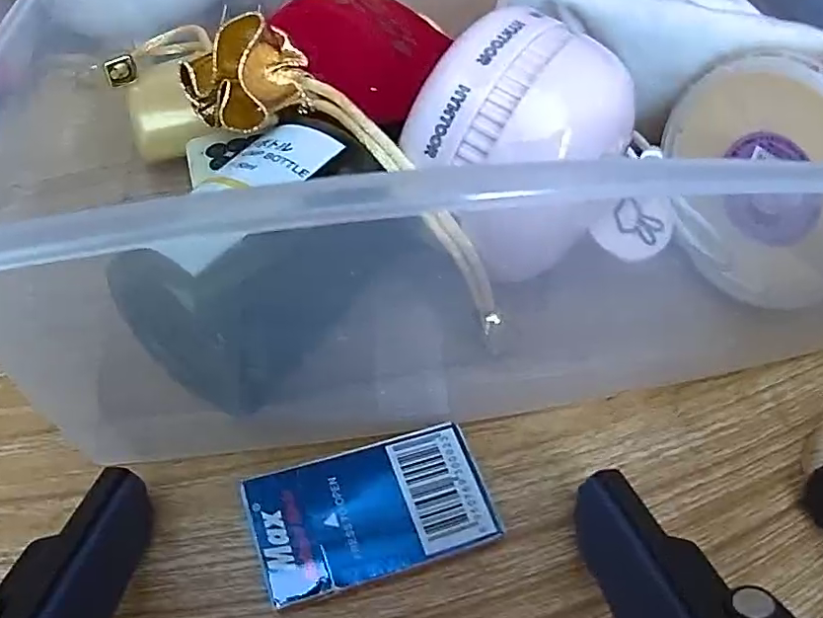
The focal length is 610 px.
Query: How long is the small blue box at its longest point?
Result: 0.047 m.
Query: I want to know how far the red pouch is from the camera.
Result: 0.136 m.
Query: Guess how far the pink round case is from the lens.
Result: 0.108 m.
